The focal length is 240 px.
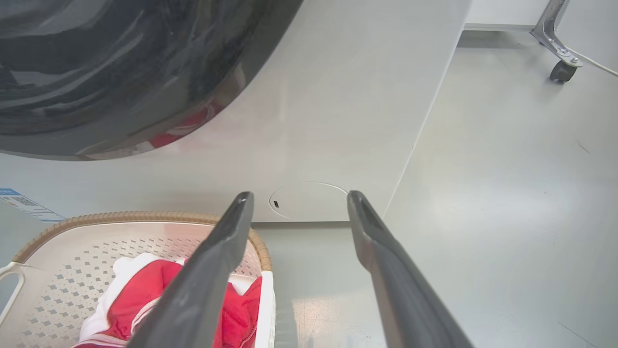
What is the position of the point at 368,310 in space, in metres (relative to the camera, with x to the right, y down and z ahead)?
(0.078, 0.153, 0.314)

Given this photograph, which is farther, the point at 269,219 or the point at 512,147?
the point at 512,147

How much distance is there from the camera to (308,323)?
31.1cm

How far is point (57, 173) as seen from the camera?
279 millimetres

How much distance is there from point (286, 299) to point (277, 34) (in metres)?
0.307

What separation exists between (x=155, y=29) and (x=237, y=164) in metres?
0.143

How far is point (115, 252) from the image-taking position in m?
0.301

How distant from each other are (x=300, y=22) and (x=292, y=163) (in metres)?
0.139

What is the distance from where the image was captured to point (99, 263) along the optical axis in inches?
11.73

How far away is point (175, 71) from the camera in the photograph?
161 mm

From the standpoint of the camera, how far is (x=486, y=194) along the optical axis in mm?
398

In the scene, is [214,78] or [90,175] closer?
[214,78]

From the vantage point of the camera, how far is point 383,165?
0.899 ft

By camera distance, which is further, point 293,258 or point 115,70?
point 293,258

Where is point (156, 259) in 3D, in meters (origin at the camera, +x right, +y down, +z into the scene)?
(-0.189, 0.081, 0.291)

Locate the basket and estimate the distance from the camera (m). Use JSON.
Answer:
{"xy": [121, 216], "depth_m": 0.264}

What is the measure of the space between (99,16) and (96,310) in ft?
1.129

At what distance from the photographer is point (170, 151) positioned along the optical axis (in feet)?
0.817
